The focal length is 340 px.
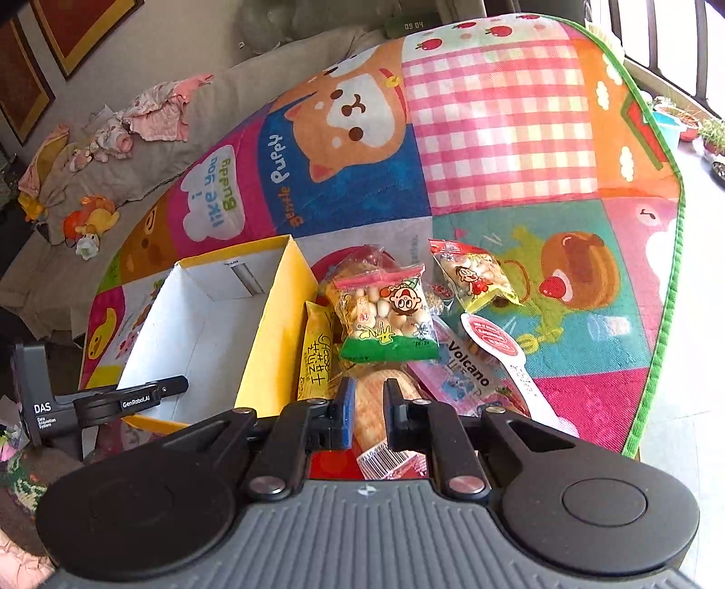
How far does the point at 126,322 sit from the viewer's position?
515 millimetres

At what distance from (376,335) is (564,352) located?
155 millimetres

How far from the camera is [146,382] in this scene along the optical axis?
0.870 ft

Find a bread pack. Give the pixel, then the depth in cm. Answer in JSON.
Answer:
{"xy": [369, 422], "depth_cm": 21.6}

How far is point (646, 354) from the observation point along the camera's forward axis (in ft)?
0.691

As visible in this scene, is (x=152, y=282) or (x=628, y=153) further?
(x=152, y=282)

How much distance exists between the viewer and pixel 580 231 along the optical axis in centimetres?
29.0

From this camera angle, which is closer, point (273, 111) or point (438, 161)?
point (438, 161)

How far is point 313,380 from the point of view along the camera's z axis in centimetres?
27.1

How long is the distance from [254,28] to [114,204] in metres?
1.066

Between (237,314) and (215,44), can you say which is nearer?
(237,314)

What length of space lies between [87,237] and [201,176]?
102.0 centimetres

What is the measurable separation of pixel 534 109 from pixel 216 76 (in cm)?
107.6

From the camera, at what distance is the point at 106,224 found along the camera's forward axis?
1.093 m

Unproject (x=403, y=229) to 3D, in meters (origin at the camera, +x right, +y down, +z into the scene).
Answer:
(0.039, -0.086, 0.372)

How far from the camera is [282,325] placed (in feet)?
0.930

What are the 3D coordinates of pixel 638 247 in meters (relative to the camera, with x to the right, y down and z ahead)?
(0.272, -0.060, 0.257)

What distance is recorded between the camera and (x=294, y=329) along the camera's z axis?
30.3 centimetres

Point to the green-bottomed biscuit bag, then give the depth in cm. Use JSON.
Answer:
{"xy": [385, 313], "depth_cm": 25.7}
